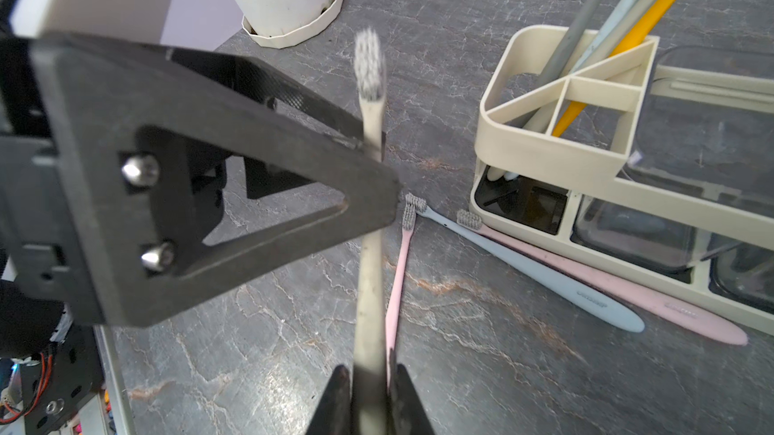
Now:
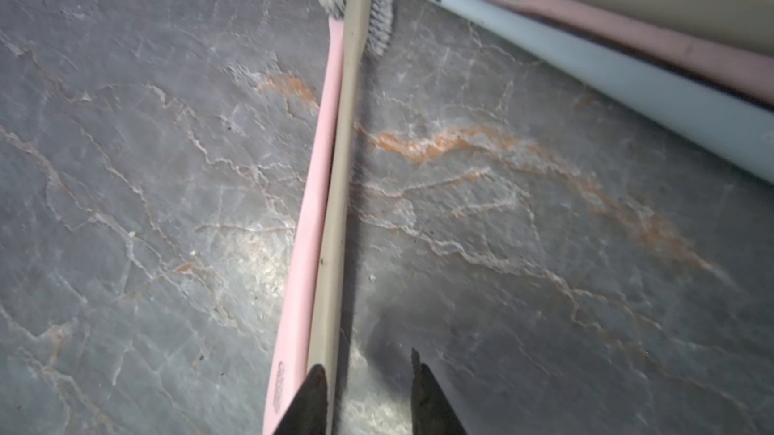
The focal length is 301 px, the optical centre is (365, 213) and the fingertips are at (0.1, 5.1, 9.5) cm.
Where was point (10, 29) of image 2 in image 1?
[237, 214]
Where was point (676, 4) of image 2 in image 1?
[536, 239]
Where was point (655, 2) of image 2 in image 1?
[529, 238]
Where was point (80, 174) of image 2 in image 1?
[259, 287]
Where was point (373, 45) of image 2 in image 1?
[415, 239]
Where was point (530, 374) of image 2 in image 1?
[497, 410]
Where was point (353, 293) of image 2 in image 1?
[402, 359]
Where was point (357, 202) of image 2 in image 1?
[406, 311]
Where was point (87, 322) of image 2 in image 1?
[244, 372]
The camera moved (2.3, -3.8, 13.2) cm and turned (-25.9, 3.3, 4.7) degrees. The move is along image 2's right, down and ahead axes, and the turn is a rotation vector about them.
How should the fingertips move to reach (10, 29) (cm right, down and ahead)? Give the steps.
In image 1: (237, 214)
Lens distortion: small
With the camera's turn undone = (237, 214) rotated by (25.9, -3.3, -4.7) degrees = (196, 80)
Disparity in x = 196 - 10 = 186 px
Pixels from centre = 196 - 365 = -169 px
Depth = (focal length * move right - pixels from centre * move ahead) / disparity = (301 * 2.3 - (-169) * 13.2) / 186 = (692.3 - (-2230.8)) / 186 = 2923.1 / 186 = 15.7 cm
Right of the camera ~ -18.6 cm
Down from the camera ~ -9.0 cm
From the fingertips = (right, down, depth) - fingertips = (-18.6, -9.0, 15.7) - (0.1, 5.1, 9.5) = (-18.7, -14.1, 6.2) cm
Between the fingers? no
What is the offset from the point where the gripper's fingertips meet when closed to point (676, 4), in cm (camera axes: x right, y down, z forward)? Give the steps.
In image 1: (536, 239)
Lens distortion: small
With the camera's turn undone = (536, 239) rotated by (25.9, -3.3, -4.7) degrees = (521, 85)
Disparity in x = 521 - 676 = -155 px
Pixels from centre = 521 - 365 = 156 px
Depth = (focal length * move right - pixels from centre * move ahead) / disparity = (301 * 2.3 - 156 * 13.2) / (-155) = (692.3 - 2059.2) / (-155) = -1366.9 / (-155) = 8.8 cm
Right of the camera ~ 9.2 cm
Down from the camera ~ -5.8 cm
From the fingertips = (right, down, depth) - fingertips = (9.2, -5.8, 8.8) - (0.1, 5.1, 9.5) = (9.1, -10.9, -0.7) cm
Between the fingers? no
